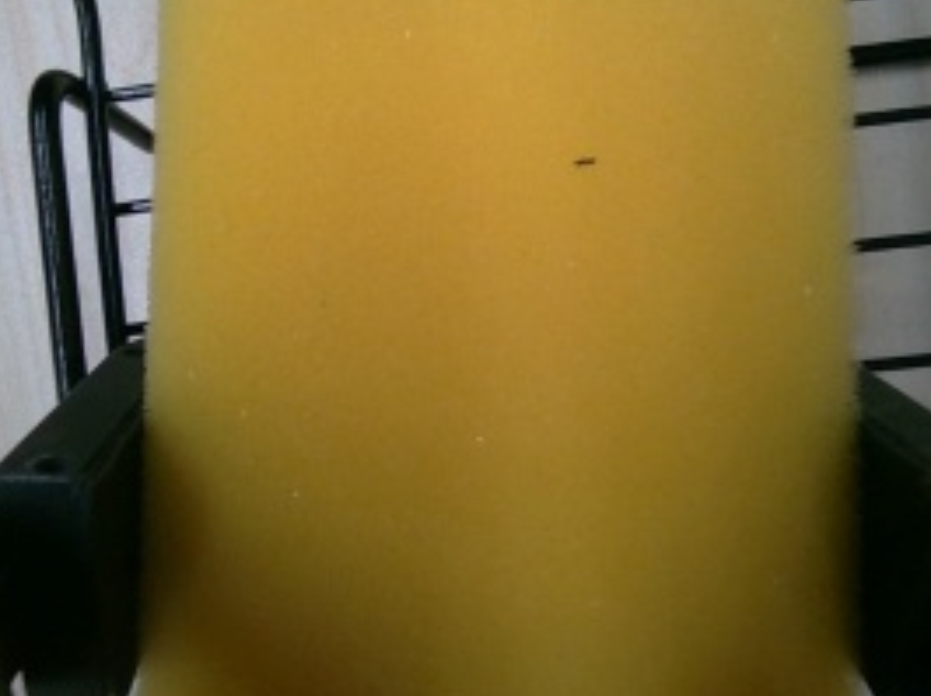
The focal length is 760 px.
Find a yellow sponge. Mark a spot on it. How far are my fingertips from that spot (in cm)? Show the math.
Where the fingertips would meet: at (454, 362), depth ≈ 11.2 cm
Yellow sponge: at (502, 320), depth ≈ 6.2 cm
Forward = object depth − fingertip depth = 6.2 − 11.2 = -5.0 cm
Right of the fingertips ≈ 0.0 cm
Down from the fingertips ≈ -0.6 cm
Distance = √(forward² + right² + down²) = √((-5.0)² + 0.0² + (-0.6)²) = 5.0 cm
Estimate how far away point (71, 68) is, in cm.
15.0
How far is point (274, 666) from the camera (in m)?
0.063
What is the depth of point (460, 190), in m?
0.062
